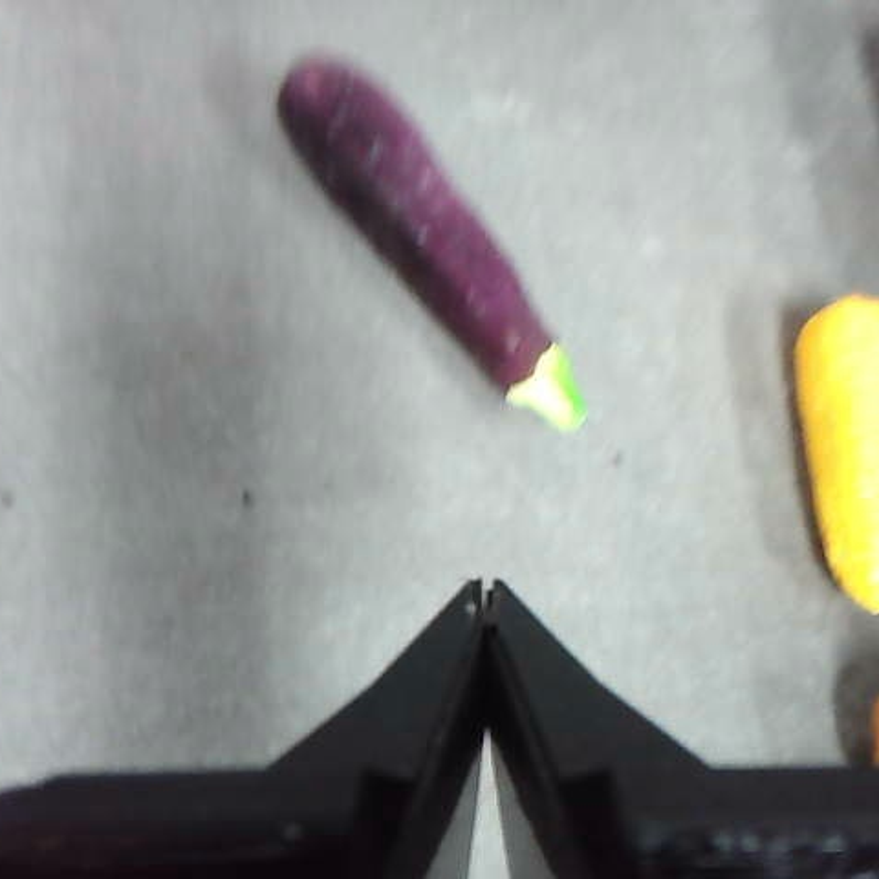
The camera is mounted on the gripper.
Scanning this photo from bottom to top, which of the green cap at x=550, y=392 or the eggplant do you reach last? the eggplant
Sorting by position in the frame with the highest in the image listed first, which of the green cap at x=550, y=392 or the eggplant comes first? the eggplant
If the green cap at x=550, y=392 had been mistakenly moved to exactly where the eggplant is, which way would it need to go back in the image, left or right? right
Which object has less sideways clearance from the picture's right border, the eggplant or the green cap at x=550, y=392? the green cap
